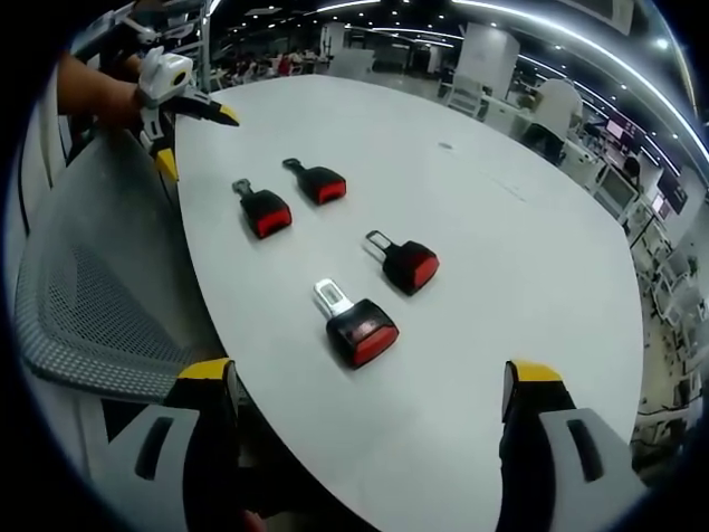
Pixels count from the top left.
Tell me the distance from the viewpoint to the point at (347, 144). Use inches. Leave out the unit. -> 18.7
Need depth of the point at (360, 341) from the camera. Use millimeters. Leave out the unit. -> 186
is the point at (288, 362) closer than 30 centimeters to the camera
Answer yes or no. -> yes
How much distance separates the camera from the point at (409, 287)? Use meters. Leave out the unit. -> 0.242
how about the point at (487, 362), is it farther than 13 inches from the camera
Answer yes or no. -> no
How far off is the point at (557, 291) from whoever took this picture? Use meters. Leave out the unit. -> 0.280
